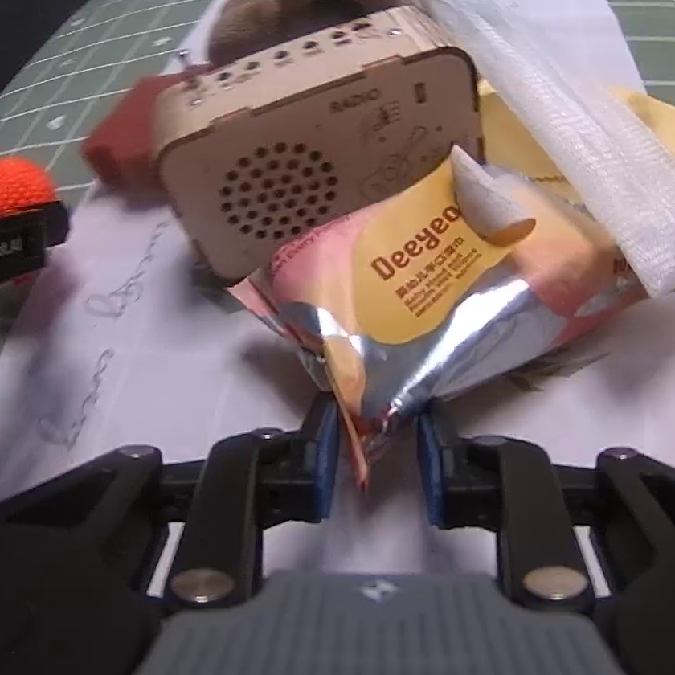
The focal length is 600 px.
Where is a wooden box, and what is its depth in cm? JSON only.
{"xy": [310, 153], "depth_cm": 20.1}
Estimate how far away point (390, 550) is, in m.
0.159
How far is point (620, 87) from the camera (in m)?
0.271
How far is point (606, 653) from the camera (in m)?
0.045
